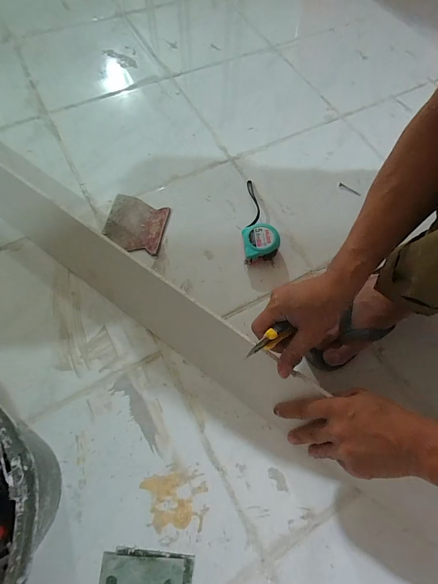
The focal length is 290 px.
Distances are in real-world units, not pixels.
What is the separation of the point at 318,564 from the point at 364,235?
1.362 ft

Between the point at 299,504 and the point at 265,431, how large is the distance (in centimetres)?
9.8

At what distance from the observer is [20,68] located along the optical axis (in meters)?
0.683

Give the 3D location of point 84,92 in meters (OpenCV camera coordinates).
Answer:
(-0.314, -0.467, 0.688)

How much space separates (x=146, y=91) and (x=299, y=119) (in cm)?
36.7

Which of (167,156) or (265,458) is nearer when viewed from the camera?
(265,458)

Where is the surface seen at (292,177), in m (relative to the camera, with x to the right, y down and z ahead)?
(0.155, -0.241, 0.618)

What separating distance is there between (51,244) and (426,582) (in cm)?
71.9

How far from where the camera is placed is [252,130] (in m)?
0.664

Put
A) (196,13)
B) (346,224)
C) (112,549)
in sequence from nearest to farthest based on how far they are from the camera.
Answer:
(112,549), (346,224), (196,13)

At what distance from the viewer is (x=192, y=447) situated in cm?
41.6

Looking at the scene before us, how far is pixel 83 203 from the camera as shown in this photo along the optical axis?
1.851 ft

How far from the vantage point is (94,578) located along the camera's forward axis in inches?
13.96

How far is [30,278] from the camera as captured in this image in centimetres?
50.7

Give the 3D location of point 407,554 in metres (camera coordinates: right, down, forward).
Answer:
(0.243, 0.338, 0.379)

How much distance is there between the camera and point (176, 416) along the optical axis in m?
0.431

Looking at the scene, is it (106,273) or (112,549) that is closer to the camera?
(112,549)

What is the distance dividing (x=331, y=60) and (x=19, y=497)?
3.469 feet

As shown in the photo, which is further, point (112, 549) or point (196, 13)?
point (196, 13)

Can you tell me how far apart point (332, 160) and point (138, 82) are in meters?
0.492

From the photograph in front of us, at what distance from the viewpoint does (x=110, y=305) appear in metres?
0.490

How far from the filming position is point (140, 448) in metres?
0.413

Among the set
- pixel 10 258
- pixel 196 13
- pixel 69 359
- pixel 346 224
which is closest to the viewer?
pixel 69 359
